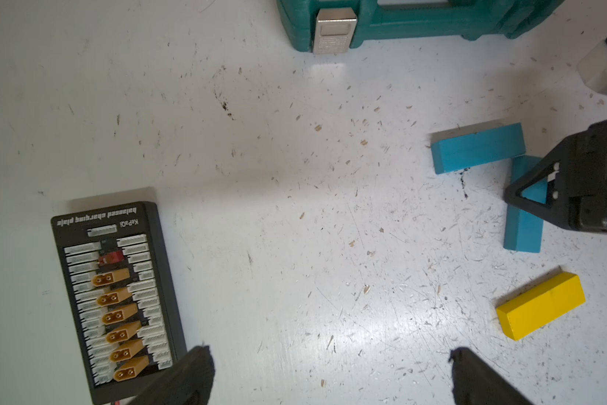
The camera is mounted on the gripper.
Query: What vertical jog, in the end effector's frame, puts the fingertips in line with the blue block at (493, 144)? I need it in inches.
Result: Around 1.6 inches up, I think.
Query: State the lateral offset of the black charging board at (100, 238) with respect to the gripper tips. I need it in inches.
Result: Roughly 7.1 inches to the left.
Query: how far left or right do the fingers have to go to be in line with the blue block at (493, 144)
I need it in inches.
Result: Around 6.2 inches to the right.
Query: State the distance between the gripper fingertips and the yellow block at (557, 296). I need it in inches.
Result: Estimated at 11.4 inches.
